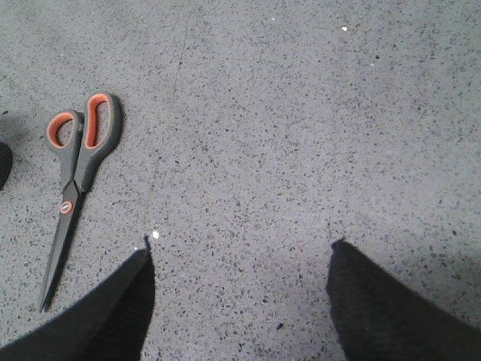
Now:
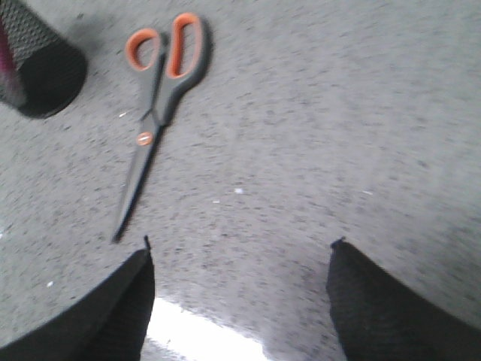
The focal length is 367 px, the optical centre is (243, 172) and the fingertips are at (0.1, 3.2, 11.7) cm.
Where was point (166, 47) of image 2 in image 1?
[83, 124]
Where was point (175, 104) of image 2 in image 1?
[94, 171]
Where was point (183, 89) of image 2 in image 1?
[99, 156]
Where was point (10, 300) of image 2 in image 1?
out of view
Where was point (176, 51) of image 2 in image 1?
[91, 126]
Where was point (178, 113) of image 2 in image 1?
[97, 178]
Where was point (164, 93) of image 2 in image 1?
[83, 163]
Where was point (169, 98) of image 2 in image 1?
[87, 166]
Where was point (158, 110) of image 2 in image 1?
[78, 179]
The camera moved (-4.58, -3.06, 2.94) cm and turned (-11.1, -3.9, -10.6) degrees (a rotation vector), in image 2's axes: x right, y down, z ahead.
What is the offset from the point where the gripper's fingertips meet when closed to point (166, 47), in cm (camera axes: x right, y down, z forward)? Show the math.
In image 1: (83, 124)
Lens distortion: small
Without the rotation = (83, 124) rotated by (11.1, 3.9, 10.6) degrees = (123, 24)
Parallax in x = 123 - 166 = -43 px
Pixels from centre = 123 - 243 = -120 px
Depth = (focal length · move right - pixels from centre · move ahead) / parallax = (367 · (-4.58) - (-120) · 2.94) / (-43) = (-1680.86 - (-352.8)) / (-43) = -1328.06 / (-43) = 30.9 cm
Right of the camera = (x - centre x) · depth / focal length = (166 - 243) · 30.9 / 367 = -6.5 cm
Down from the camera = (y - centre y) · depth / focal length = (47 - 172) · 30.9 / 367 = -10.5 cm
From the fingertips = (right, down, depth) - fingertips = (-6.5, -10.5, 30.9) - (0.1, 3.2, 11.7) = (-6.6, -13.7, 19.2) cm
Between the fingers? no
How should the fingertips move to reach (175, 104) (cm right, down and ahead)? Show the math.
In image 1: (94, 171)
Lens distortion: small
Without the rotation = (94, 171) rotated by (11.1, 3.9, 10.6) degrees = (128, 75)
Parallax in x = 128 - 175 = -47 px
Pixels from centre = 128 - 243 = -115 px
Depth = (focal length · move right - pixels from centre · move ahead) / parallax = (367 · (-4.58) - (-115) · 2.94) / (-47) = (-1680.86 - (-338.1)) / (-47) = -1342.76 / (-47) = 28.6 cm
Right of the camera = (x - centre x) · depth / focal length = (175 - 243) · 28.6 / 367 = -5.3 cm
Down from the camera = (y - centre y) · depth / focal length = (104 - 172) · 28.6 / 367 = -5.3 cm
From the fingertips = (right, down, depth) - fingertips = (-5.3, -5.3, 28.6) - (0.1, 3.2, 11.7) = (-5.4, -8.5, 16.9) cm
Between the fingers? no
